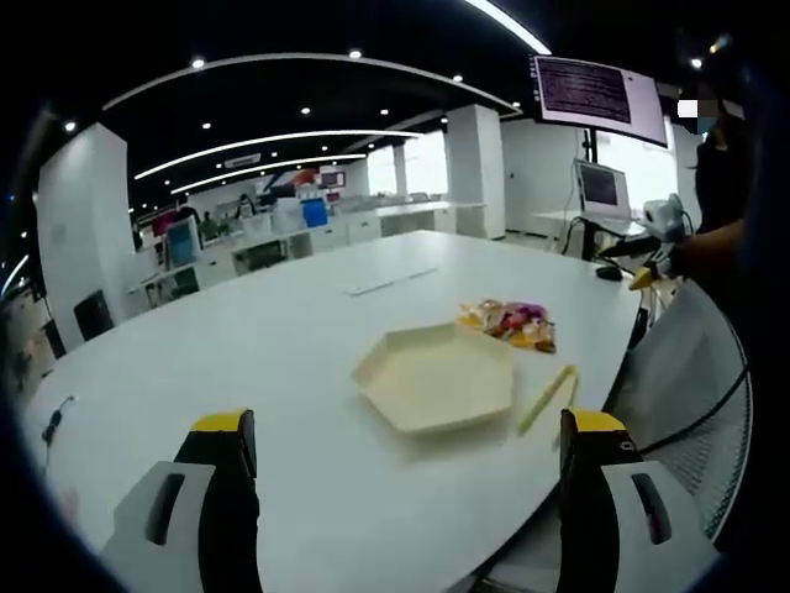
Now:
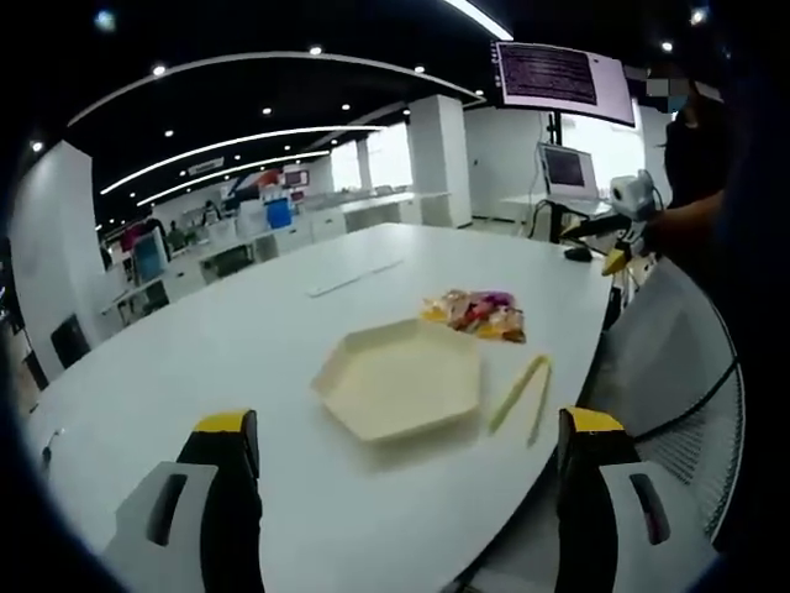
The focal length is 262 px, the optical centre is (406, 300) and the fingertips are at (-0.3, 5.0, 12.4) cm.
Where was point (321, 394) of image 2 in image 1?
[361, 386]
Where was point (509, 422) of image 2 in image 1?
[537, 426]
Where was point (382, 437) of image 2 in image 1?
[419, 430]
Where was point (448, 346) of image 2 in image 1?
[484, 351]
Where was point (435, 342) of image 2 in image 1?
[471, 347]
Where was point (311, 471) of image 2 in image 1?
[345, 458]
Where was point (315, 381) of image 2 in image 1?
[355, 373]
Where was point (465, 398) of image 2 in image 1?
[499, 399]
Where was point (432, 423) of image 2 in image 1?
[466, 420]
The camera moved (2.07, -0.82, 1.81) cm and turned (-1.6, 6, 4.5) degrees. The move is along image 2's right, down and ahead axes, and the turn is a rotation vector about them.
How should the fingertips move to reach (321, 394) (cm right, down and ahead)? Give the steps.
In image 1: (361, 386)
Lens distortion: too large to triangulate
Depth by eye: about 29.2 cm
Right of the camera: about -10.3 cm
Down from the camera: about 11.5 cm
Offset = (right, down, depth) - fingertips = (-10.3, 11.5, 29.2) - (-0.3, 5.0, 12.4) = (-10.0, 6.5, 16.8) cm
Is that point where the fingertips would close? no
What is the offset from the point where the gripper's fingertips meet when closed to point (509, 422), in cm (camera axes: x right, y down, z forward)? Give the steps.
In image 1: (537, 426)
Lens distortion: too large to triangulate
Depth by eye: about 24.9 cm
Right of the camera: about 11.4 cm
Down from the camera: about 13.4 cm
Offset = (right, down, depth) - fingertips = (11.4, 13.4, 24.9) - (-0.3, 5.0, 12.4) = (11.7, 8.4, 12.5) cm
Is that point where the fingertips would close? no
